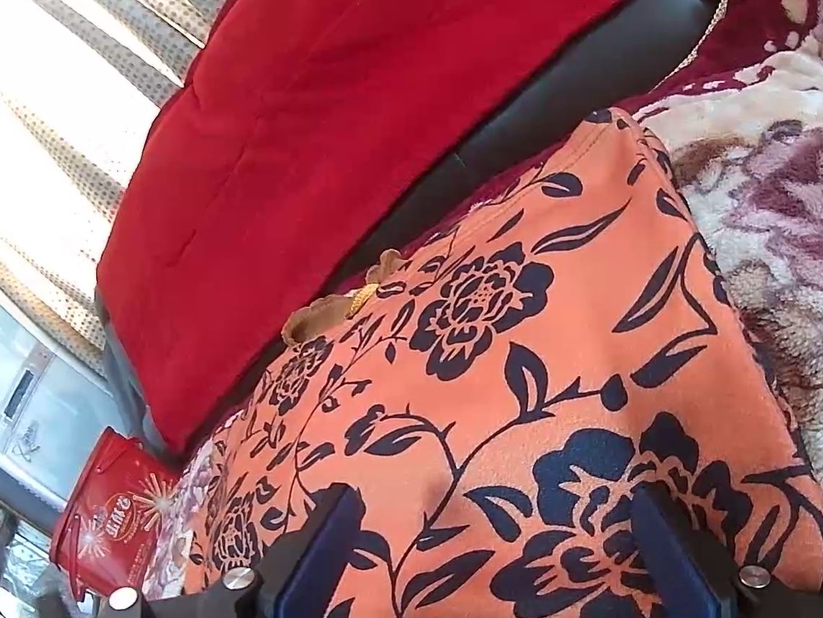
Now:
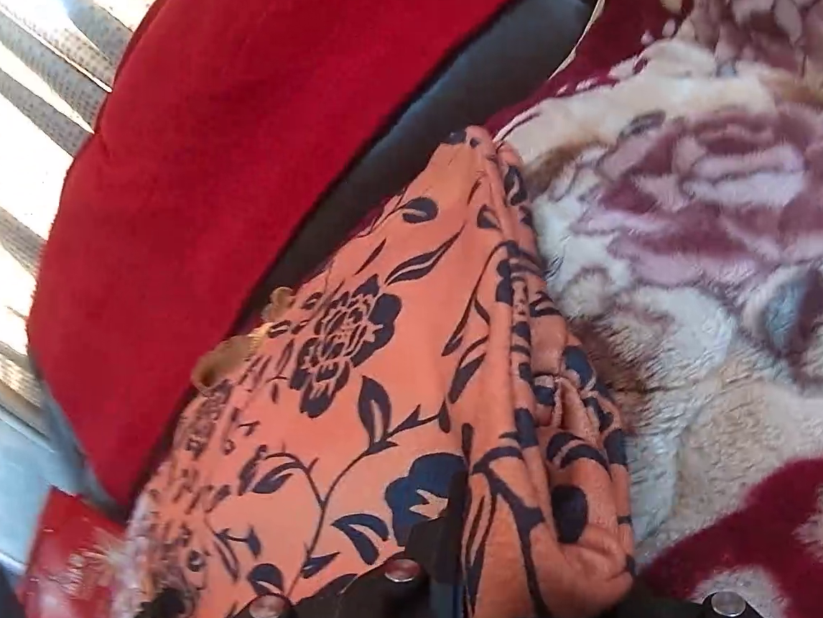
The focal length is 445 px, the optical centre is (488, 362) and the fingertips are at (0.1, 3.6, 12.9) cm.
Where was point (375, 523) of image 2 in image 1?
[517, 497]
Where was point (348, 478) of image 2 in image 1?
[492, 447]
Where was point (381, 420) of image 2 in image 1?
[536, 389]
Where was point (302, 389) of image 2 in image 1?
[429, 351]
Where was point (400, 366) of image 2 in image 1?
[556, 336]
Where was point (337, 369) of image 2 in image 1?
[475, 333]
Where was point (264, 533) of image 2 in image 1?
[373, 498]
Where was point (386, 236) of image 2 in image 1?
[523, 206]
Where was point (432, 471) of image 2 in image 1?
[589, 446]
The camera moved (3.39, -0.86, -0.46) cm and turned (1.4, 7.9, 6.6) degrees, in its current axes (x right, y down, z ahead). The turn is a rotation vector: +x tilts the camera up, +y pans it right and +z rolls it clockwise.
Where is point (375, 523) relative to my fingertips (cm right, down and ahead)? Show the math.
Match in image 1: (517, 497)
Lens distortion: too large to triangulate
Depth ≈ 12.8 cm
Right of the camera ≈ -3.5 cm
Down from the camera ≈ 5.0 cm
Offset = (right, down, depth) - fingertips = (-3.5, 5.0, 12.8) - (0.1, 3.6, 12.9) = (-3.6, 1.4, -0.1) cm
Between the fingers? maybe
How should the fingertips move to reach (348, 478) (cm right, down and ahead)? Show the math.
Match in image 1: (492, 447)
Lens distortion: too large to triangulate
Depth ≈ 14.5 cm
Right of the camera ≈ -4.8 cm
Down from the camera ≈ 4.0 cm
Offset = (right, down, depth) - fingertips = (-4.8, 4.0, 14.5) - (0.1, 3.6, 12.9) = (-4.9, 0.4, 1.6) cm
Between the fingers? maybe
